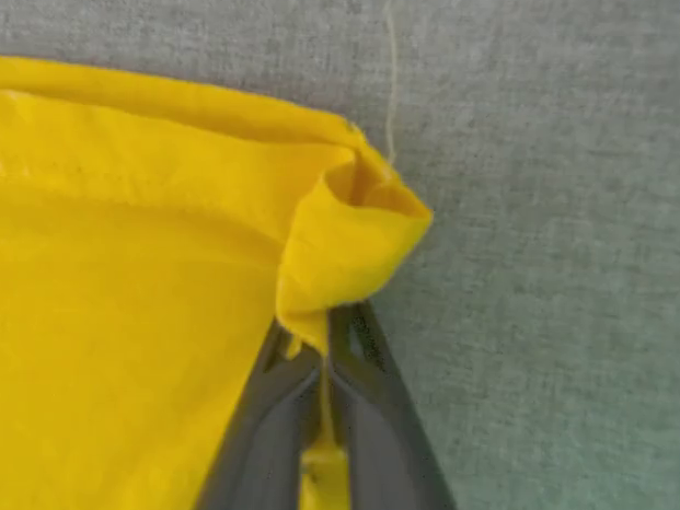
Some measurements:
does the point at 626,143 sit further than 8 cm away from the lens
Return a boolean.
True
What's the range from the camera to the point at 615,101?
Around 10.0 cm.
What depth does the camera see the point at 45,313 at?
Around 11.8 cm.
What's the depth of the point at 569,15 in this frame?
Around 10.0 cm.
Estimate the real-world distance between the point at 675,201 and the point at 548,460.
Around 5.7 cm.
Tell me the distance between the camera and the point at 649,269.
Around 10.3 cm.
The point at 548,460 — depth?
Around 11.4 cm.
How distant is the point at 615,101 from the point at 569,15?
Around 1.8 cm.
